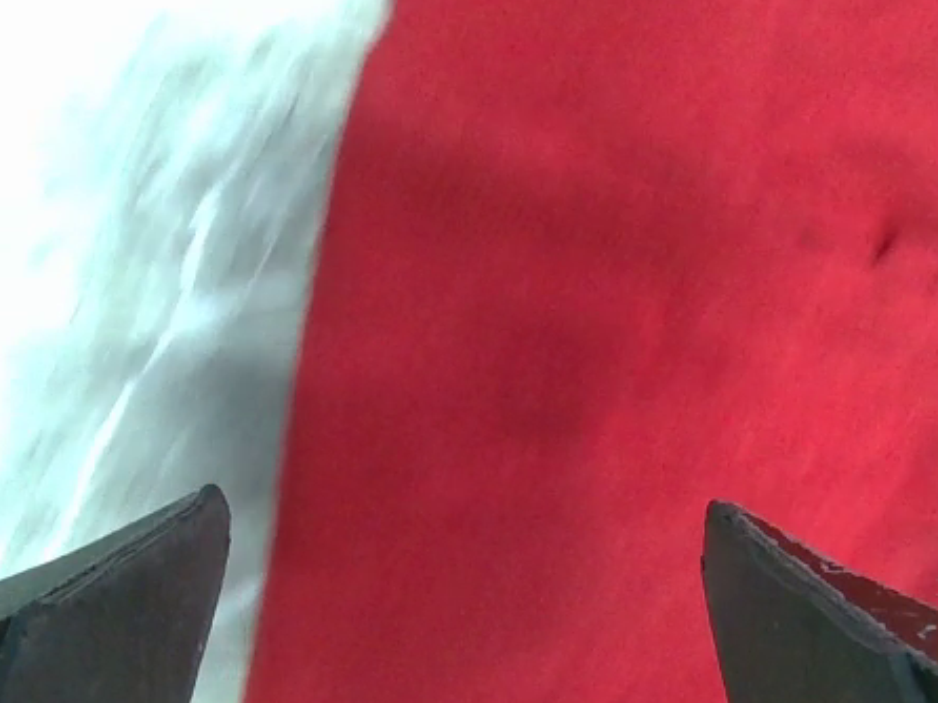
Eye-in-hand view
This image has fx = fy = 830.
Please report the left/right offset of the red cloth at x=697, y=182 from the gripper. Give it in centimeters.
Right by 6.0 cm

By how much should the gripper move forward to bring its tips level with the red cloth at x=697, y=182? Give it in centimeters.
11.5 cm

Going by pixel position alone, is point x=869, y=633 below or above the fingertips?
Below

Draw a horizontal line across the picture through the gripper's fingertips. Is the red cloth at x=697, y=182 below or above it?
Above

